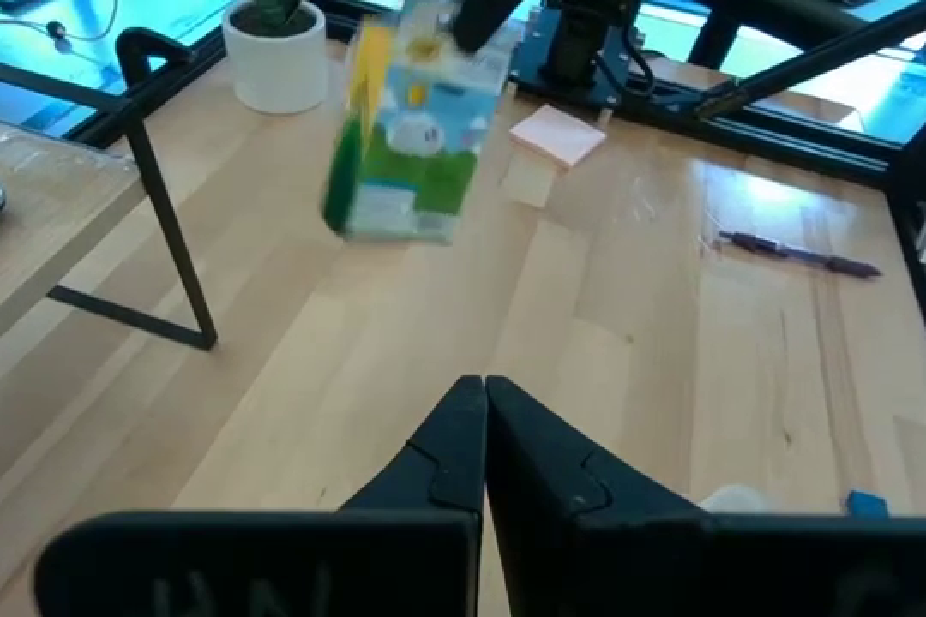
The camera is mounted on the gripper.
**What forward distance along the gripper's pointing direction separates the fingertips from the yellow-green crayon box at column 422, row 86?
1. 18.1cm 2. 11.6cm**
1

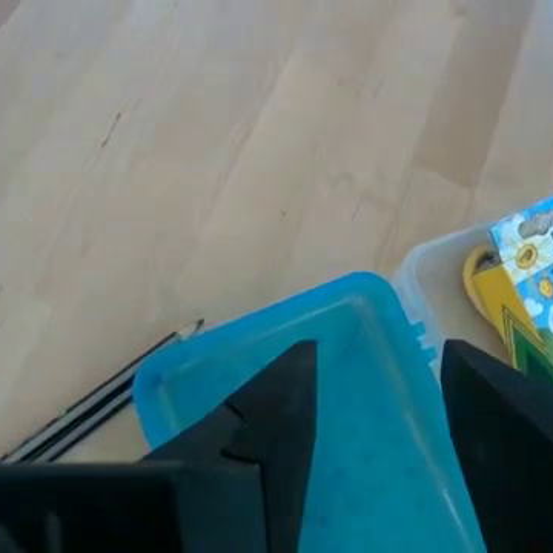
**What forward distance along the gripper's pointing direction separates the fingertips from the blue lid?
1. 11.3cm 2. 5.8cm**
1

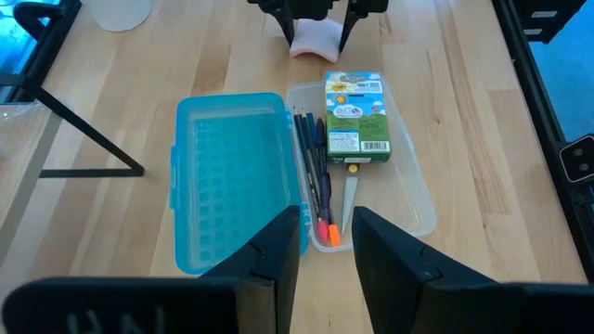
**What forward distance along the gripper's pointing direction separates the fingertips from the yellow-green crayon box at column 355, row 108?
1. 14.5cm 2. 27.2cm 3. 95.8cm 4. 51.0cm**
2

